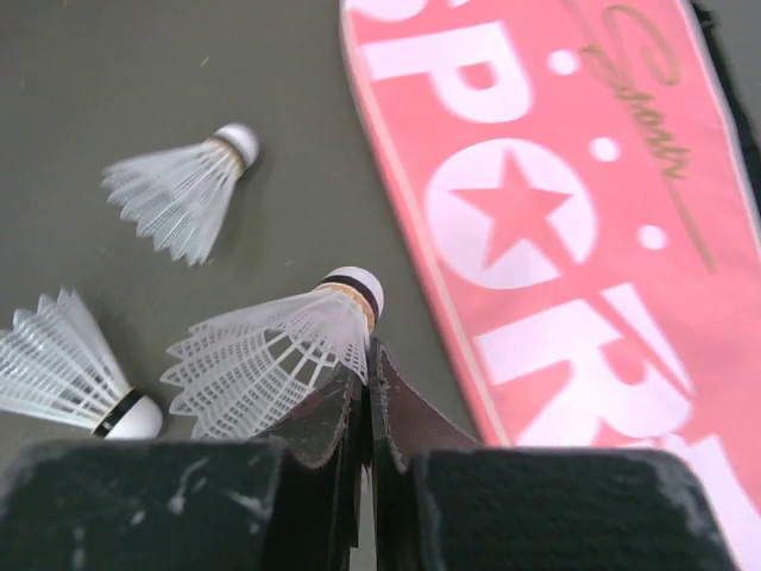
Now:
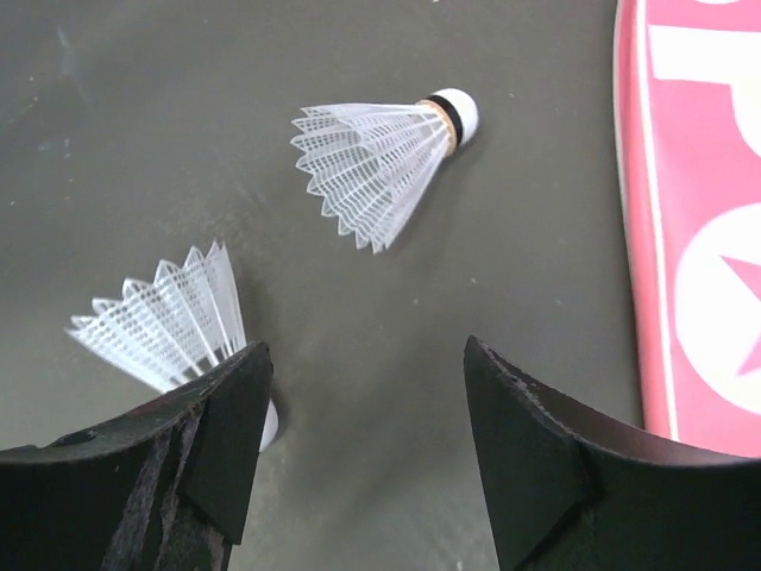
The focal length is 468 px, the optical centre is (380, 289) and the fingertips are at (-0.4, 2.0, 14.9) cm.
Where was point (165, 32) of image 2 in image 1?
out of view
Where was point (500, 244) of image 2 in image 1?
[303, 231]
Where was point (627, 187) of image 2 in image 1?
[377, 161]
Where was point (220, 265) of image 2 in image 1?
[73, 305]
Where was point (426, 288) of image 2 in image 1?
[251, 280]
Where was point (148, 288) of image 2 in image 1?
[9, 334]
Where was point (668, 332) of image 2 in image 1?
[431, 254]
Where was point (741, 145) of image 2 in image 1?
[447, 111]
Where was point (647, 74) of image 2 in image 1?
[368, 78]
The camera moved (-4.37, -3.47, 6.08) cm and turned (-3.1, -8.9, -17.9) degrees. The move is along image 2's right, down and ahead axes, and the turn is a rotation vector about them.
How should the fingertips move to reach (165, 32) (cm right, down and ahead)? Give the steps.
Match in image 1: out of view, so can't triangulate
Depth by eye ≈ 24.0 cm
Right of the camera ≈ -11.2 cm
Down from the camera ≈ -13.4 cm
From the fingertips = (right, down, depth) − fingertips = (-11.2, -13.4, 24.0) − (-0.4, 2.0, 14.9) = (-10.8, -15.4, 9.1) cm
Is that point where the fingertips would close? no
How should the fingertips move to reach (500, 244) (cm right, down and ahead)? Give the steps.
Match in image 1: (303, 231)
Lens distortion: small
Without the rotation = (303, 231) rotated by (3.1, 8.9, 17.9) degrees = (400, 197)
Parallax in x = 400 − 500 = -100 px
Pixels from centre = 400 − 380 = 20 px
Depth = (focal length × move right − pixels from centre × move ahead) / parallax = (468 × (-4.37) − 20 × 6.08) / (-100) = (-2045.16 − 121.6) / (-100) = -2166.76 / (-100) = 21.7 cm
Right of the camera = (x − centre x) × depth / focal length = (500 − 380) × 21.7 / 468 = 5.6 cm
Down from the camera = (y − centre y) × depth / focal length = (244 − 289) × 21.7 / 468 = -2.1 cm
From the fingertips = (right, down, depth) − fingertips = (5.6, -2.1, 21.7) − (-0.4, 2.0, 14.9) = (6.0, -4.1, 6.8) cm
Is that point where the fingertips would close? no
